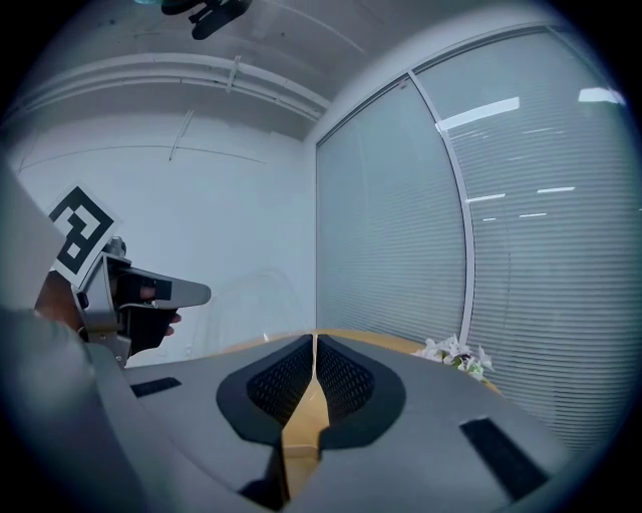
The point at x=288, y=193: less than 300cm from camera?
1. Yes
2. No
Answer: 1.
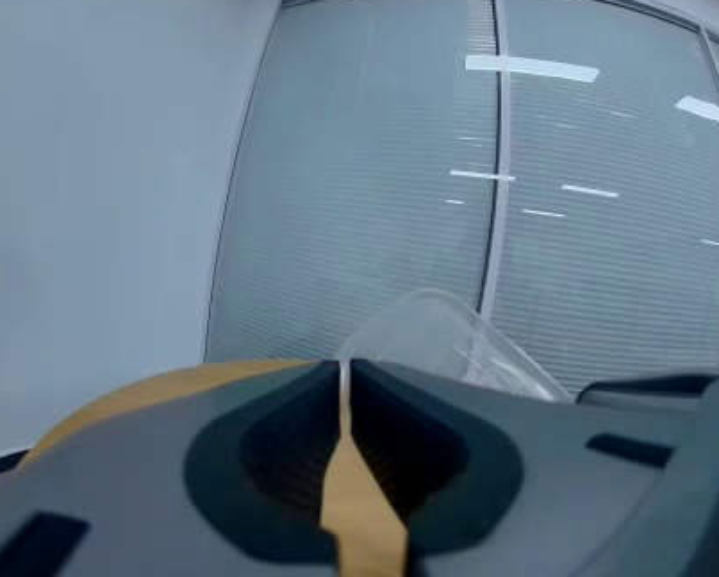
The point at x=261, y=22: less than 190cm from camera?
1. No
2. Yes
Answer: 2.
